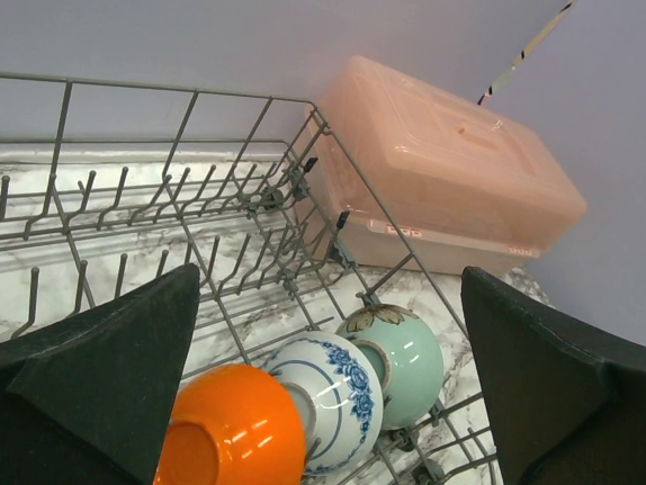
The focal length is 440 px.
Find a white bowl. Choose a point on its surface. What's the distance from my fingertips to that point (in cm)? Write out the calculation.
Where the fingertips would meet: pixel (329, 276), depth ≈ 14.9 cm
White bowl: pixel (331, 383), depth ≈ 34.0 cm
Forward = object depth - fingertip depth = 34.0 - 14.9 = 19.1 cm
Right of the fingertips ≈ -0.7 cm
Down from the fingertips ≈ 10.7 cm
Total distance = √(forward² + right² + down²) = √(19.1² + (-0.7)² + 10.7²) = 21.9 cm
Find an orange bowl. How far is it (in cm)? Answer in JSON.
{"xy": [234, 433], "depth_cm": 28.1}
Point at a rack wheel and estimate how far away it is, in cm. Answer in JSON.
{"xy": [429, 468], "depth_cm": 45.2}
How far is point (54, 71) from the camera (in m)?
0.400
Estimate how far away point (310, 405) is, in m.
0.327
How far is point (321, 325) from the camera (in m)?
0.537
